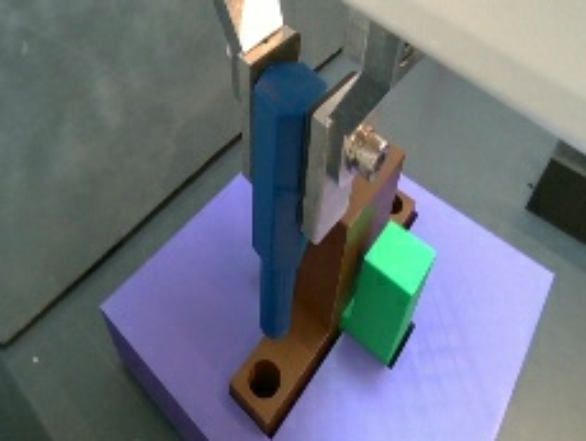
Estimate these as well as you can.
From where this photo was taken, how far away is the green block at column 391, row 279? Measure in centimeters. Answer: 21.4
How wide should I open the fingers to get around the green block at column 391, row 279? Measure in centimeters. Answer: 3.2
